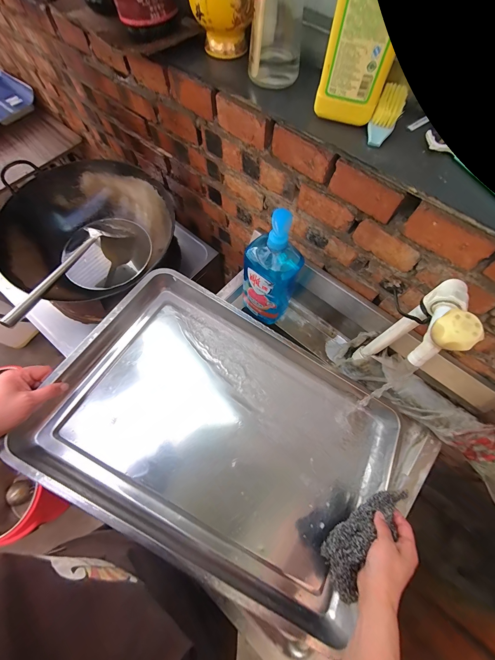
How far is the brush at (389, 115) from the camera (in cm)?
39.2
